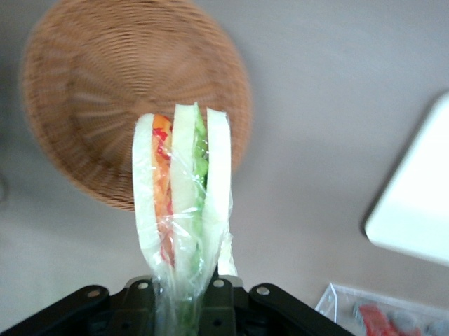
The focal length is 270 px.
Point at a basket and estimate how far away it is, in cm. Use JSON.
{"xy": [99, 92], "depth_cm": 37.9}
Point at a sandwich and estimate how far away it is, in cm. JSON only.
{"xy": [183, 190], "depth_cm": 13.4}
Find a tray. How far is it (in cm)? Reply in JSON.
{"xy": [414, 203], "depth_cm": 44.7}
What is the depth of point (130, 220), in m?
0.468
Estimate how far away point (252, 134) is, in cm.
40.9
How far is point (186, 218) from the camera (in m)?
0.130
